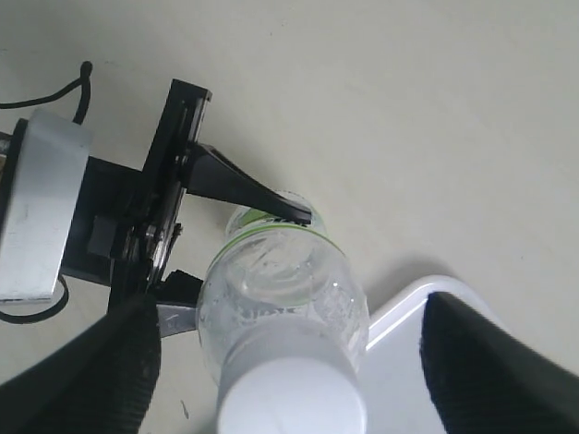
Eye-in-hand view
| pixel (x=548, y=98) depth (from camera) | 14.3in. |
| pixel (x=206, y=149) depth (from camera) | 9.6in. |
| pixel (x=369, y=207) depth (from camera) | 14.3in. |
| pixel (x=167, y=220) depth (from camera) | 10.0in. |
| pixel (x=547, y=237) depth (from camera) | 13.5in. |
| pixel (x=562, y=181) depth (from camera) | 13.7in. |
